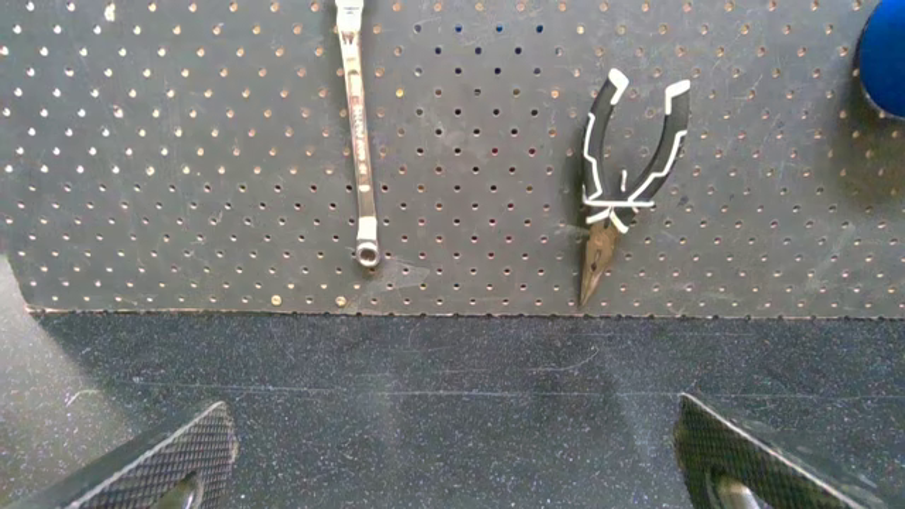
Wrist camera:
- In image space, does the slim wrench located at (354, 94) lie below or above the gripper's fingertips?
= above
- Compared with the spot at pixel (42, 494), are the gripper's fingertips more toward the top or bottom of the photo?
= top
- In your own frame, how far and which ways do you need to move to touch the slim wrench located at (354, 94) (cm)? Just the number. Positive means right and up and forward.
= (-7, 4, 23)
